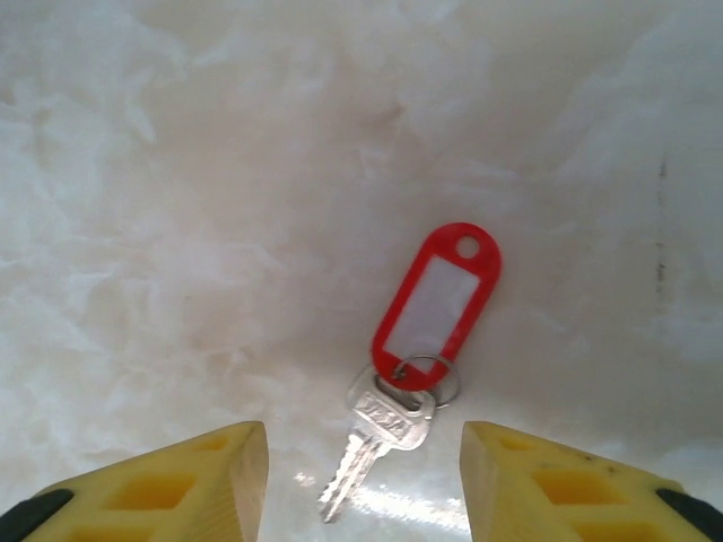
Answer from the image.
Prompt: Suppose the image is mirrored top-to-bottom; is the silver key at x=388, y=426 then positioned higher in it than the red-tagged key at x=447, y=285?
Response: yes

Prompt: Reading the image line by line, starting at the top like a page of text, which of the red-tagged key at x=447, y=285 or the silver key at x=388, y=426 comes earlier?
Response: the red-tagged key

